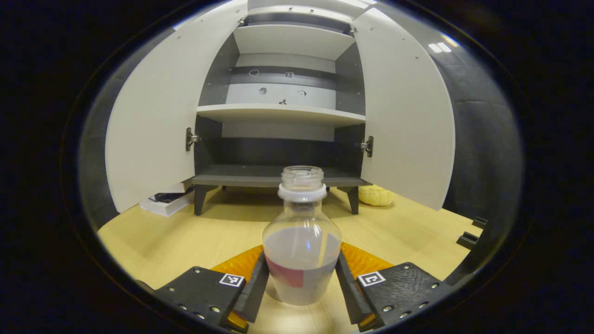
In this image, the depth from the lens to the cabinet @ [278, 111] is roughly 0.343 meters.
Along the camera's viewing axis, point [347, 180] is 0.389 meters out.
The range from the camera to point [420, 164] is 0.206 meters.
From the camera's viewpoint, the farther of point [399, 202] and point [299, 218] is point [399, 202].
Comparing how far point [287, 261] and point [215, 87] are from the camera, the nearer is point [287, 261].
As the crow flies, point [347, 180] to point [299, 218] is 0.320 meters.
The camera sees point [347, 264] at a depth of 0.091 meters.
